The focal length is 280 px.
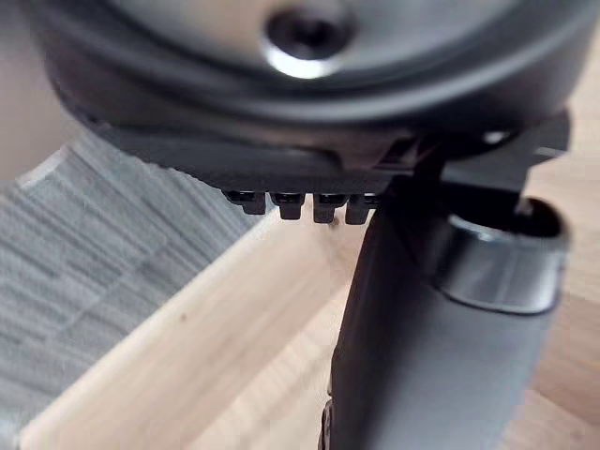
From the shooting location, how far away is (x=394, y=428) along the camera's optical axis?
0.052 metres

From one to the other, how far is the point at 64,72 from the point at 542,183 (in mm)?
344

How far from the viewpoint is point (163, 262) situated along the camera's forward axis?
2.106 ft

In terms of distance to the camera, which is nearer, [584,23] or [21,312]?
[584,23]

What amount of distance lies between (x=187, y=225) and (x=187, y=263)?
9.6cm

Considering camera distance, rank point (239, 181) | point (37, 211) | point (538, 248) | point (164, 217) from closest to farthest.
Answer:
point (538, 248), point (239, 181), point (37, 211), point (164, 217)

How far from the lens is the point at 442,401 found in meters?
0.047

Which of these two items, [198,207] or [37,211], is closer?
[37,211]

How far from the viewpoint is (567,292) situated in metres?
0.308

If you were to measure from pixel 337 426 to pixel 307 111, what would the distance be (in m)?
0.066

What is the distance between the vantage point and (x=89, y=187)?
1.702 feet

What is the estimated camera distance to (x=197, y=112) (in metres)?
0.045

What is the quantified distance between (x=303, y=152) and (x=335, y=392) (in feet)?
0.182

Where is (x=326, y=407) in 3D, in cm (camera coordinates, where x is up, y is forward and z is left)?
(-4.3, 7.2, -0.4)

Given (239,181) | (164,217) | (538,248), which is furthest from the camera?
(164,217)

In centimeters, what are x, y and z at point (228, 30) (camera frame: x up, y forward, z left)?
(3.0, 4.0, 1.2)

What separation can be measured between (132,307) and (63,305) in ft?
0.402

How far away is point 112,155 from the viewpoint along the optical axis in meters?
0.521

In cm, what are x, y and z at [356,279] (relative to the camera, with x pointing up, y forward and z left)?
(-0.9, 6.3, -1.0)

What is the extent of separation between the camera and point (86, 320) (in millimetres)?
593

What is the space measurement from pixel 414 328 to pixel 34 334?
0.778 meters

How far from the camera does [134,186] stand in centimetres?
55.8

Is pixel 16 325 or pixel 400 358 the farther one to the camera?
pixel 16 325
